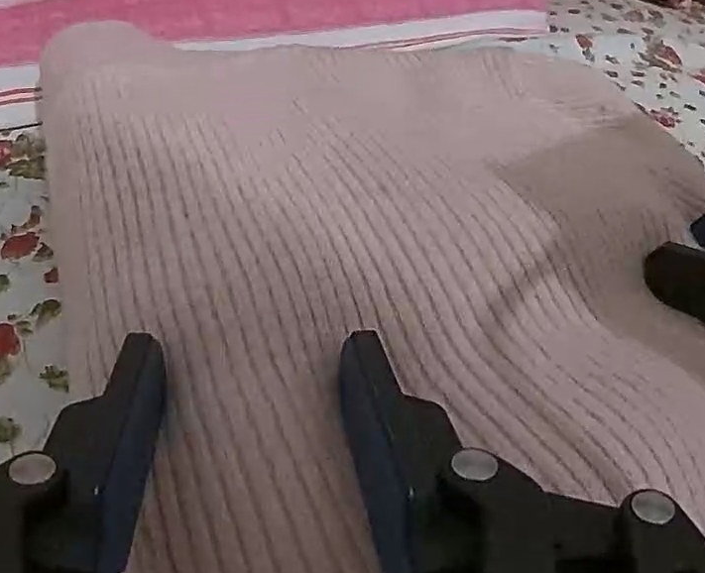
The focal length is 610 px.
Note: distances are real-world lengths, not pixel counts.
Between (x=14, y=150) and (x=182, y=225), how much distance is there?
0.125m

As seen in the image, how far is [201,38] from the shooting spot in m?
0.265

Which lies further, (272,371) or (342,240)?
(342,240)

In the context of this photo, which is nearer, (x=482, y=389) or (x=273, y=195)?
(x=482, y=389)

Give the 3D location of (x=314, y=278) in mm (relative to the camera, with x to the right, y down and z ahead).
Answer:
(-8, -2, 137)

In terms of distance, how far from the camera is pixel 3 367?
0.483ft

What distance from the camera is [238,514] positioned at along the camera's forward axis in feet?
0.335

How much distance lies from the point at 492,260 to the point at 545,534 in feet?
0.274

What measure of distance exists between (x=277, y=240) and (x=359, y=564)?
7.7cm

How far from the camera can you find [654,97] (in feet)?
0.985

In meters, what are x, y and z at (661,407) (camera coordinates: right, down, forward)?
(0.069, 0.029, 0.122)

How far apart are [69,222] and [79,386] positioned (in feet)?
0.163

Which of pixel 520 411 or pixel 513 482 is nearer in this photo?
pixel 513 482

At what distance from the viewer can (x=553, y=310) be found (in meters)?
0.139

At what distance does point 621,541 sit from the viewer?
0.074m

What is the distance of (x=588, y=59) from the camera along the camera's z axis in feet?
1.068

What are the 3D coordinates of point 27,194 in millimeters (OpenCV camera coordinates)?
(-118, -32, 198)

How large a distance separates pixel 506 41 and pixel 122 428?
0.305 metres

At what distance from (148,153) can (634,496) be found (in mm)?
143

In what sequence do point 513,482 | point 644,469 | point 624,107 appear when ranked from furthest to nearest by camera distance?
1. point 624,107
2. point 644,469
3. point 513,482

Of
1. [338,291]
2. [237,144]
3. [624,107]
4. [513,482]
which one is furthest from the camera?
[624,107]

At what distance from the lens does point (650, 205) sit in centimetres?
17.6

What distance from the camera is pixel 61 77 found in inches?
7.15
